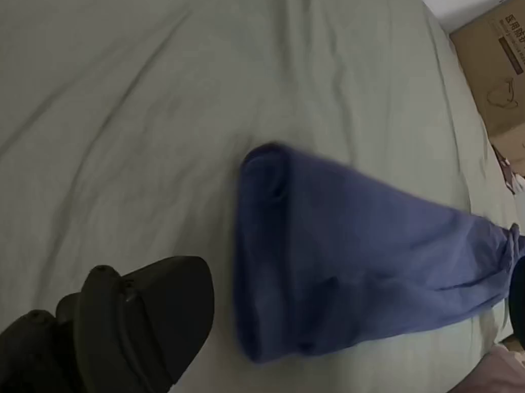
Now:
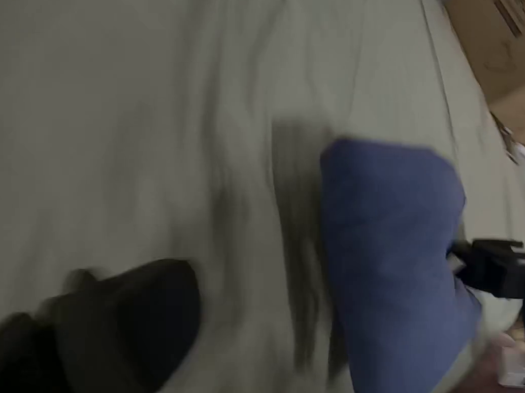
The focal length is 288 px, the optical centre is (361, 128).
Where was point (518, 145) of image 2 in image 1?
[516, 176]
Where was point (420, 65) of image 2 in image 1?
[433, 102]
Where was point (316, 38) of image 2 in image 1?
[357, 81]
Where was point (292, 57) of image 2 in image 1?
[343, 97]
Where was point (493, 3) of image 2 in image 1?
[498, 41]
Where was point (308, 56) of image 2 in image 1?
[353, 96]
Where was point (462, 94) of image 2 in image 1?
[467, 128]
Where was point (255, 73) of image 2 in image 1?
[319, 111]
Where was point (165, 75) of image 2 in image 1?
[260, 110]
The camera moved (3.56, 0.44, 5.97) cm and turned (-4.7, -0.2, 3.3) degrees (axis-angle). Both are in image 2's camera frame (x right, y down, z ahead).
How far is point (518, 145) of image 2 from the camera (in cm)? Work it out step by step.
Same point in image 1: (516, 176)
Lens distortion: too large to triangulate
Depth by eye ≈ 118.0 cm
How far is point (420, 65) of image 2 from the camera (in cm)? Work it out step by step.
Same point in image 1: (433, 102)
Lens distortion: small
Corrected for the turn = (433, 102) rotated by (4.7, 0.2, -3.3) degrees = (433, 74)
Shift in x = 433 - 420 = 13 px
Pixels from centre = 433 - 361 = 72 px
Depth = (focal length * move right - pixels from centre * move ahead) / shift = (288 * 3.56 - 72 * 5.97) / 13 = (1025.28 - 429.84) / 13 = 595.44 / 13 = 45.8 cm
